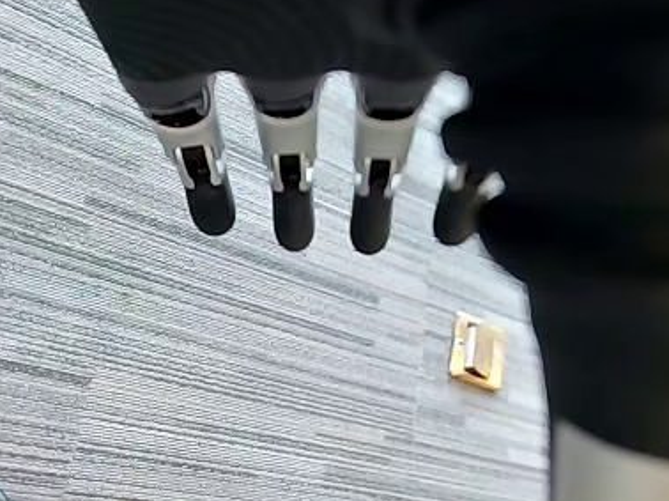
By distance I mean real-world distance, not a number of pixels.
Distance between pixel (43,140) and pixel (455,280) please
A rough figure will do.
58 cm
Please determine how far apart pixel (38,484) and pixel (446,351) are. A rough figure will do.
56 cm
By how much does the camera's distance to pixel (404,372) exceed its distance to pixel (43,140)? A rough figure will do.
13 cm
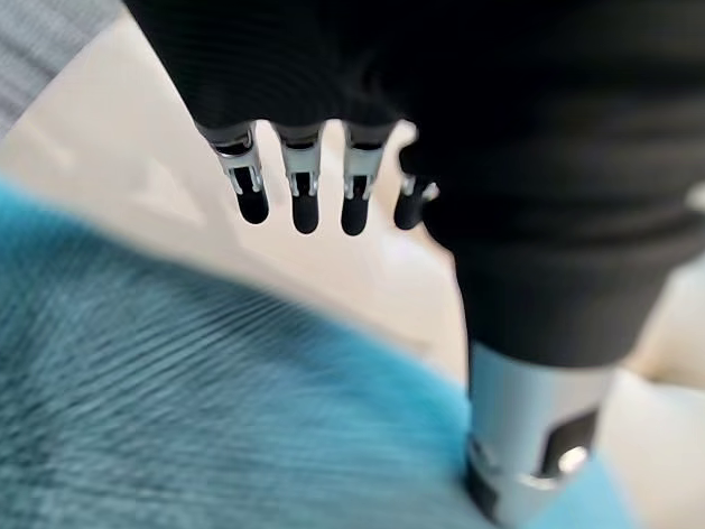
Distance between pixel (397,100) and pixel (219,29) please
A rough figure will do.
3 cm
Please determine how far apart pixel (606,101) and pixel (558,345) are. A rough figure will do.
4 cm
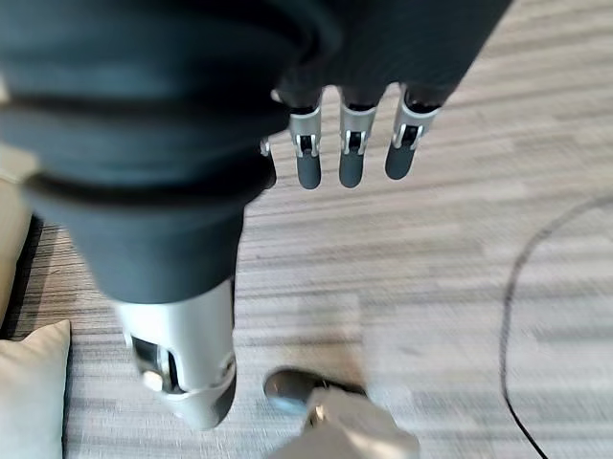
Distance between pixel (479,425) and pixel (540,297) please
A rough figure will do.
25 cm
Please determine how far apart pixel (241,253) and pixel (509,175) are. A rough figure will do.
58 cm
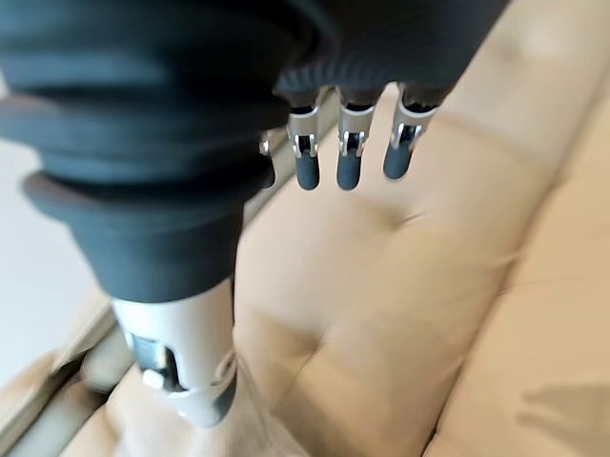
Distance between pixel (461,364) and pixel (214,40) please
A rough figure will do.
48 cm
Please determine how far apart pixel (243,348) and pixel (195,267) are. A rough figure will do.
41 cm
